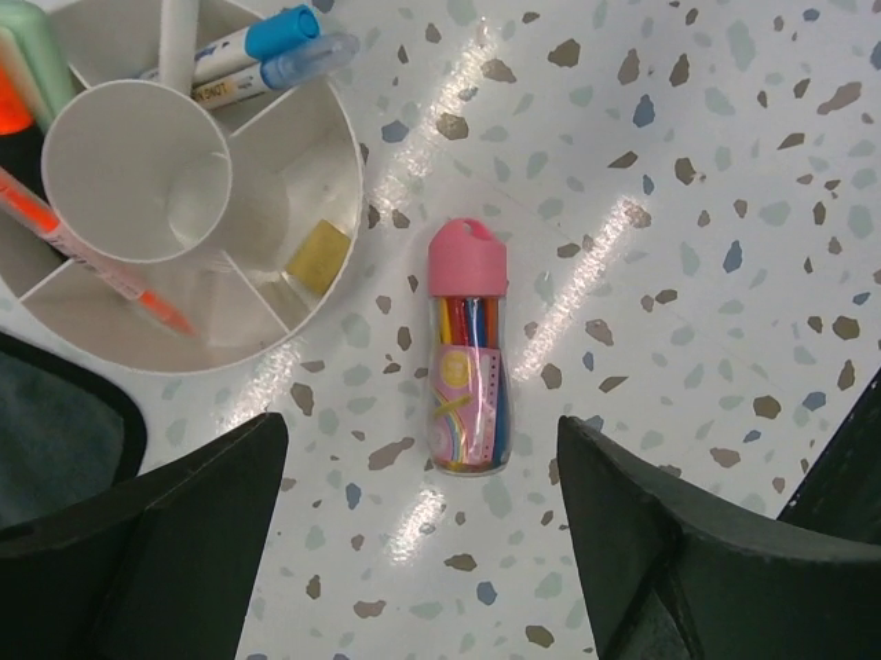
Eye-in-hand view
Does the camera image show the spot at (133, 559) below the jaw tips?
yes
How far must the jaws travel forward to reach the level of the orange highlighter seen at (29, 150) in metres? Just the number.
0.10
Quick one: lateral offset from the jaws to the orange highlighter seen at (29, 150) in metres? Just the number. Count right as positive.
-0.14
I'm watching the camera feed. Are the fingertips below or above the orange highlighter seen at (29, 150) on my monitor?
below
